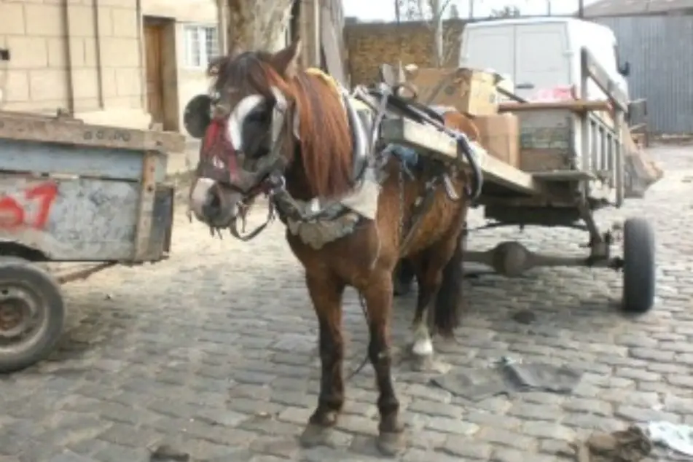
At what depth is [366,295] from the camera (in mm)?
4055

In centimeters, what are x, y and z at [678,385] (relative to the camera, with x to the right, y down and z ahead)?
(190, 88, 486)

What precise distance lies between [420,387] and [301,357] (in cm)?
93

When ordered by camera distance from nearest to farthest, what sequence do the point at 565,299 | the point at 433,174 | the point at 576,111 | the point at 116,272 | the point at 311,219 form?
the point at 311,219
the point at 433,174
the point at 576,111
the point at 565,299
the point at 116,272

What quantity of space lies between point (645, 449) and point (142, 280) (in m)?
5.12

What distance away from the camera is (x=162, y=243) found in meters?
5.82

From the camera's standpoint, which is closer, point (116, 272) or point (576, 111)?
point (576, 111)

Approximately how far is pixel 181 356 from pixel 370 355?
1.88m

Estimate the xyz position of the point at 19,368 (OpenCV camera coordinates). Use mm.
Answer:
(-2021, 849, 5246)

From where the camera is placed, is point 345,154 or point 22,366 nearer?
point 345,154

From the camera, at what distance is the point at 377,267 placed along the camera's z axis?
4027 mm

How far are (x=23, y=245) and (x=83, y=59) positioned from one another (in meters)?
6.82

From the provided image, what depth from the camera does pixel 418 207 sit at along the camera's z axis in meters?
4.58

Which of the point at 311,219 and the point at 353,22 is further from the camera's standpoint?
the point at 353,22

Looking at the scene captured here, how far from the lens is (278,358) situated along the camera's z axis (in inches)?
218

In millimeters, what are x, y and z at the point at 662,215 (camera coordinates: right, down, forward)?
(4026, -200, 10836)

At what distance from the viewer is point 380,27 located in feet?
74.5

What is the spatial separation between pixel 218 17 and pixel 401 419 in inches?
463

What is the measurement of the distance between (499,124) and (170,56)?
9603 millimetres

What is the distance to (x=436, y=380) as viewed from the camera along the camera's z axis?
197 inches

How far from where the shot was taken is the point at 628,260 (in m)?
6.13

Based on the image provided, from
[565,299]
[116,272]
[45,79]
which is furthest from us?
[45,79]

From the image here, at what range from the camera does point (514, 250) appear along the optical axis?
6.24 meters
